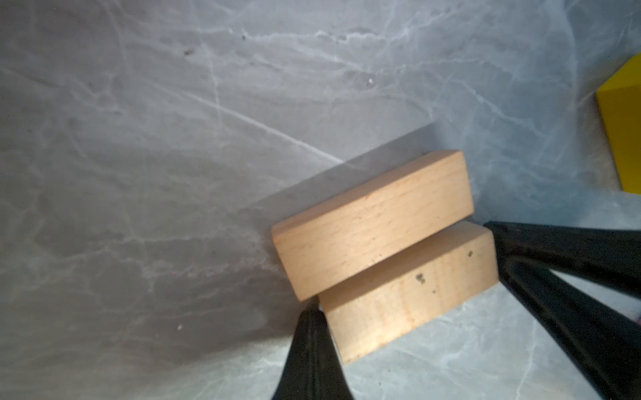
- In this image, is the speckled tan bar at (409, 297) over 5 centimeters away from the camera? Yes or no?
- yes
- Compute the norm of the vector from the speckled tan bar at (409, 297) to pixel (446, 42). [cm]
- about 9.6 centimeters
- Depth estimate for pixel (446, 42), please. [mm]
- about 89 millimeters
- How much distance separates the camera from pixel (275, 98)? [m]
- about 0.080 meters
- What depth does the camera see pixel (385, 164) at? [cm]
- about 9.3 centimeters
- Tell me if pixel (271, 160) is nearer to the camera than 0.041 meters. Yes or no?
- no
